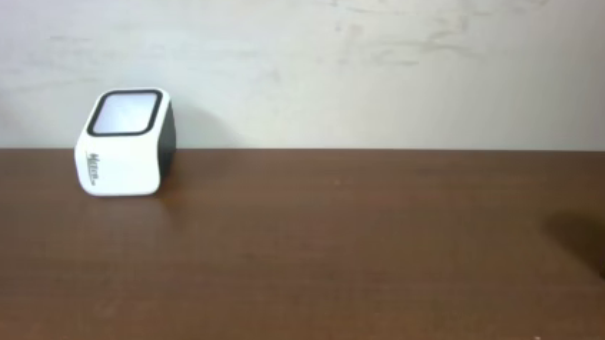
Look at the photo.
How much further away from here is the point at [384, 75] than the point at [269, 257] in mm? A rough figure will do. 175mm farther.
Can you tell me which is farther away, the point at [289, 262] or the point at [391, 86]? The point at [391, 86] is further.
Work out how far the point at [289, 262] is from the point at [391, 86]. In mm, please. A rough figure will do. 291mm or so.
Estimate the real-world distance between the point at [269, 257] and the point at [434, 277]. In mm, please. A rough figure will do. Approximately 144mm.
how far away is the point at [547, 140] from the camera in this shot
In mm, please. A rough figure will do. The camera is 602mm from the point at [547, 140].
